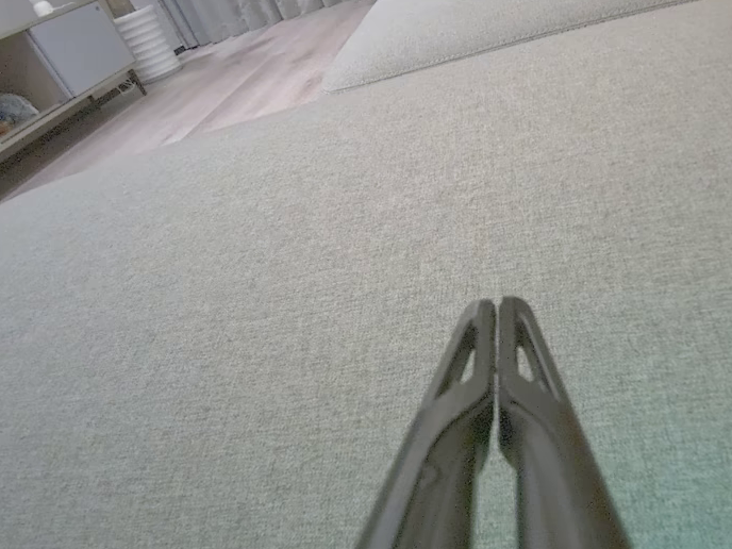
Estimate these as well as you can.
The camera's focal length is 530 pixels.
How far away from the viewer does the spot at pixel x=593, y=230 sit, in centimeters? 19
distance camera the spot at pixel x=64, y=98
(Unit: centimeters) 268
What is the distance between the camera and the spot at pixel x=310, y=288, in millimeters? 238
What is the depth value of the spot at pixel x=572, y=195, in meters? 0.21
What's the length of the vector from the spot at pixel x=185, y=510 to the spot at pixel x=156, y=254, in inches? 7
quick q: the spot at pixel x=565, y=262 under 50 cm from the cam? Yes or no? yes
